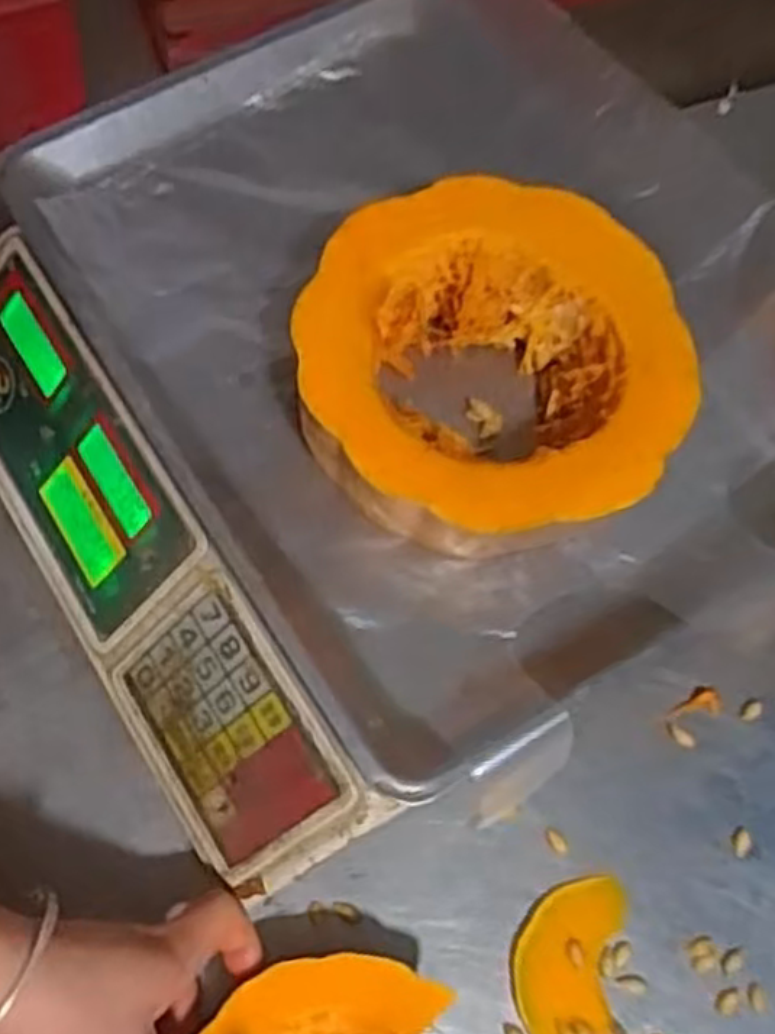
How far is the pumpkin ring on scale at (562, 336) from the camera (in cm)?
40.5
